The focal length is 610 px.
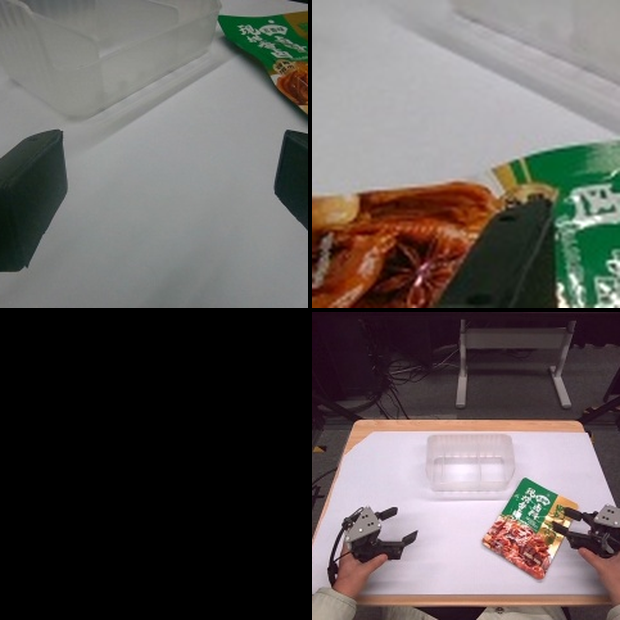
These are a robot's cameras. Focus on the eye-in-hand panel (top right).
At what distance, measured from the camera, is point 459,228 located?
0.217 meters

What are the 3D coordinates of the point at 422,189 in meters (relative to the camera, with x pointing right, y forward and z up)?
(-0.015, 0.251, -0.014)

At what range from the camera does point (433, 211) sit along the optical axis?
0.756 ft

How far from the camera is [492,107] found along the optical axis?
30.9 centimetres

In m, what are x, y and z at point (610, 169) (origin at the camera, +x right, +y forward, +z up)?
(0.053, 0.223, -0.005)

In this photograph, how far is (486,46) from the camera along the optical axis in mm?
364

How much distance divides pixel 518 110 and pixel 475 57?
0.064m

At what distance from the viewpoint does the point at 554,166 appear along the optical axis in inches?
9.16

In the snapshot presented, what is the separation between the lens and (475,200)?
0.231m

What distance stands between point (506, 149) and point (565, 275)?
3.94 inches

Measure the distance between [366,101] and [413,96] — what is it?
0.024 m

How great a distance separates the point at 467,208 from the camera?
22.5 centimetres

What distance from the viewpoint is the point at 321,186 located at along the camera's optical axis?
28.3 centimetres

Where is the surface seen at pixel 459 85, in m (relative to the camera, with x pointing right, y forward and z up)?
(-0.002, 0.334, 0.035)

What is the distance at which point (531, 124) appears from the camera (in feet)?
0.954
